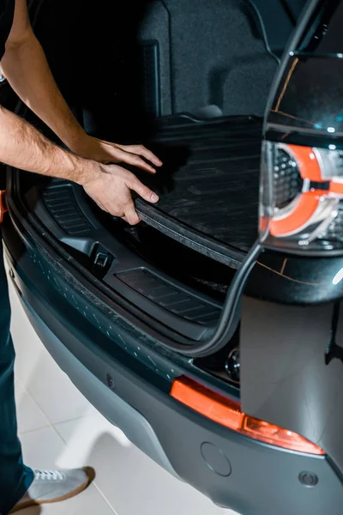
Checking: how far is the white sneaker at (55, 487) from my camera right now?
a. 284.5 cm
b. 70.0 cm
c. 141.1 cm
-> a. 284.5 cm
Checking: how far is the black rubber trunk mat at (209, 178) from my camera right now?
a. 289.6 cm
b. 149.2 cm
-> a. 289.6 cm
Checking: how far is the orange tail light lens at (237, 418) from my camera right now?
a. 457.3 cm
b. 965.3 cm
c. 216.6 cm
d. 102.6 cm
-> c. 216.6 cm
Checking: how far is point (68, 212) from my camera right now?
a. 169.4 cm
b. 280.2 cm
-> b. 280.2 cm
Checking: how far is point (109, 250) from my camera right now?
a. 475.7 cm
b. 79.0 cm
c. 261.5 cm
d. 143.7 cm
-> c. 261.5 cm
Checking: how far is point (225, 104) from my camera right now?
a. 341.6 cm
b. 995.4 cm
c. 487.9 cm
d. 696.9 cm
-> a. 341.6 cm
